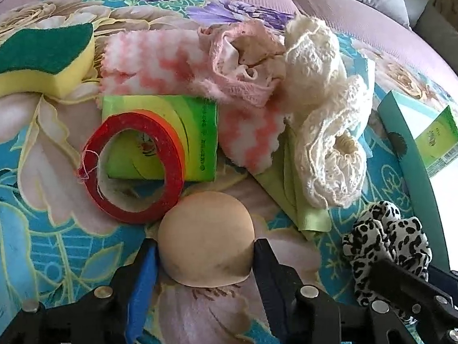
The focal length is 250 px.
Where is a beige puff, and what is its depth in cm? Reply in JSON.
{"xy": [205, 236], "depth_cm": 11.6}
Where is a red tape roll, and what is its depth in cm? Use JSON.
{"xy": [148, 122], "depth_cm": 10.9}
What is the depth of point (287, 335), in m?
0.064
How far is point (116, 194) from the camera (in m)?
0.141
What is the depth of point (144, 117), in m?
0.109
